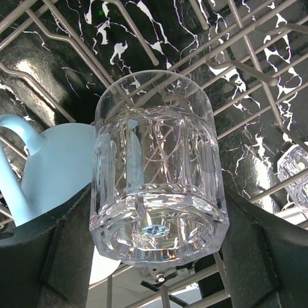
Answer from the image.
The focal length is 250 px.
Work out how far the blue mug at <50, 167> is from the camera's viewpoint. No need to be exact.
17 cm
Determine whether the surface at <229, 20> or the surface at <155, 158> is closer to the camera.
the surface at <155, 158>
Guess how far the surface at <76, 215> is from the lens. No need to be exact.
10 cm
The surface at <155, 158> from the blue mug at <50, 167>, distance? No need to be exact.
10 cm
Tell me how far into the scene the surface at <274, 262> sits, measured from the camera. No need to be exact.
7 cm
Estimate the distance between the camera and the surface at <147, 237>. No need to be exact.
11 cm
